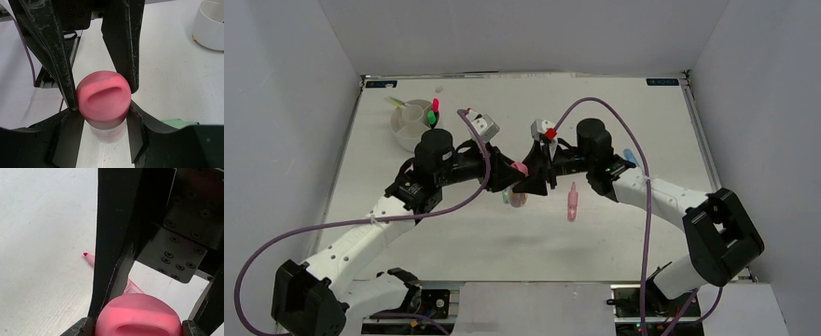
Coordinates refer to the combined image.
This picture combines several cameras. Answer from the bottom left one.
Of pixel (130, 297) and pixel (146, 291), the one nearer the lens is pixel (130, 297).
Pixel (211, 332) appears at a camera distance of 15 cm.
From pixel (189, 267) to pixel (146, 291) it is 25 cm.
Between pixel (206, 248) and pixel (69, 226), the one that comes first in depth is pixel (206, 248).
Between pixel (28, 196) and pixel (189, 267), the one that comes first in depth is pixel (189, 267).
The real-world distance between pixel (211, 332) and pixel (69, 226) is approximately 33 cm.
